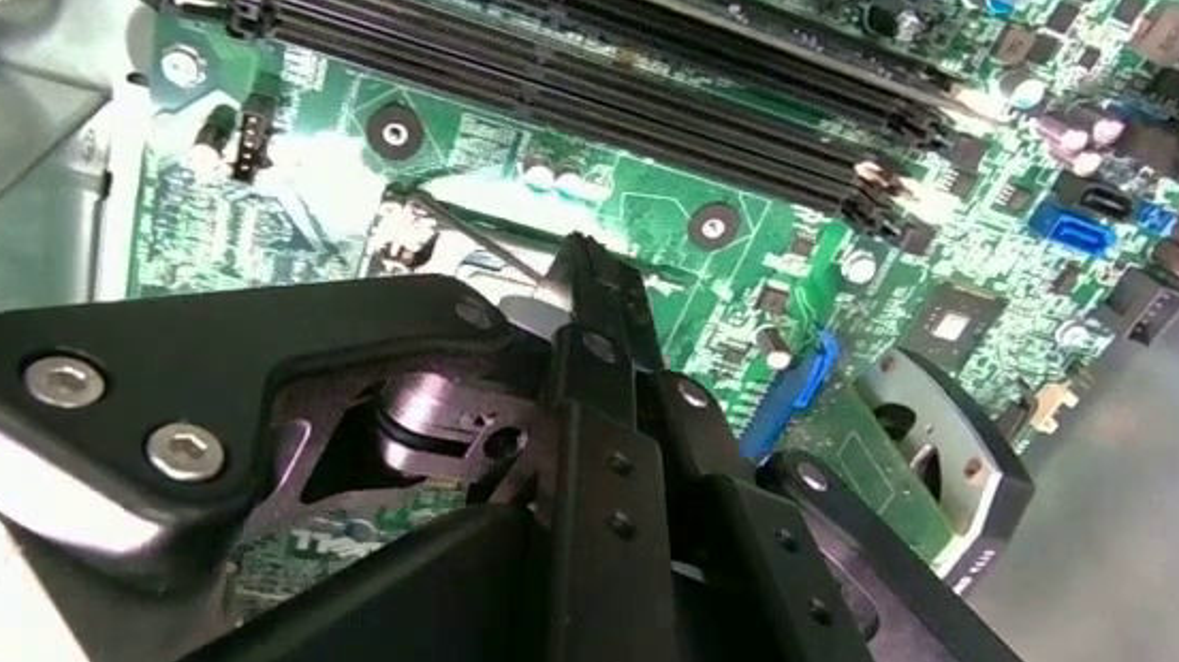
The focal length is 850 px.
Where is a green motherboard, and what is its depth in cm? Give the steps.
Location: (385, 161)
Edges: (148, 131), (1153, 273)
Span in pixels = sqrt((1153 - 148)**2 + (273 - 131)**2) = 1015 px
Actual span ~ 23.6 cm
Distance from the camera = focal length * actual span / span in pixels = 850 * 23.6 / 1015 = 19.8 cm
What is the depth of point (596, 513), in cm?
8.5
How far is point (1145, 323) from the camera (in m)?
0.21
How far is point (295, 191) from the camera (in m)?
0.18
